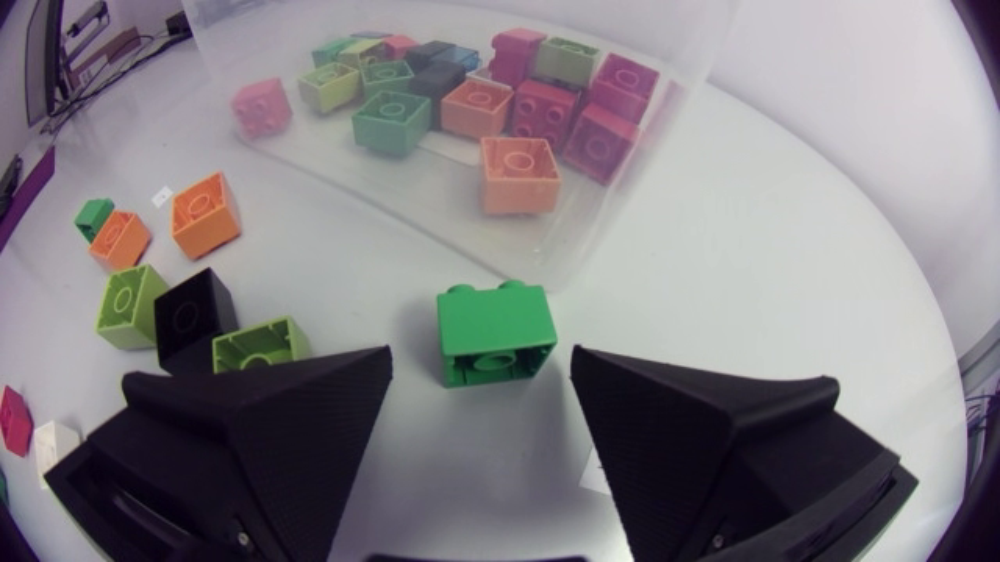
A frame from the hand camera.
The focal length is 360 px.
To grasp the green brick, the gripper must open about 3.1 centimetres.
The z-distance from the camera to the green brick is 9.4 centimetres.
